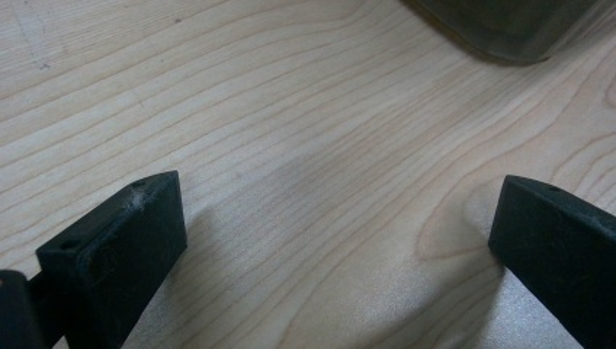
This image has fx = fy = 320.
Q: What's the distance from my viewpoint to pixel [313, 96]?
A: 11.9 cm
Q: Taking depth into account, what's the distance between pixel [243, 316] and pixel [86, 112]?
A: 9.4 cm
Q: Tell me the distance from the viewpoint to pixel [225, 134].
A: 11.2 cm
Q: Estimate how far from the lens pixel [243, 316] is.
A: 8.7 cm
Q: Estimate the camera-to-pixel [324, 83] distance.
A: 12.2 cm
